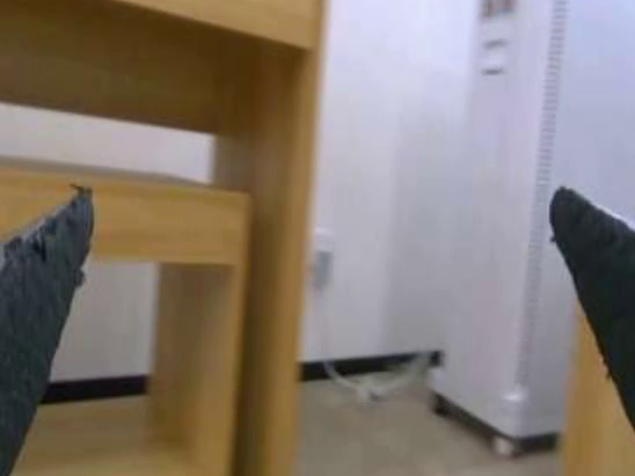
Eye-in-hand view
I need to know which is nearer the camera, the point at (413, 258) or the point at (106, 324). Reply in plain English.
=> Of the two, the point at (413, 258) and the point at (106, 324), the one nearest the camera is the point at (106, 324).
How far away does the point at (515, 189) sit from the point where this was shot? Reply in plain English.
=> Looking through the camera, the point at (515, 189) is about 5.0 ft away.
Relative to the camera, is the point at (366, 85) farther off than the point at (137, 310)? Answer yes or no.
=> yes
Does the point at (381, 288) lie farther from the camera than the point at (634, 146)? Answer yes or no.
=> yes
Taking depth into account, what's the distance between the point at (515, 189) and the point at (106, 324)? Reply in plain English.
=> The distance from the point at (515, 189) to the point at (106, 324) is 3.7 ft.
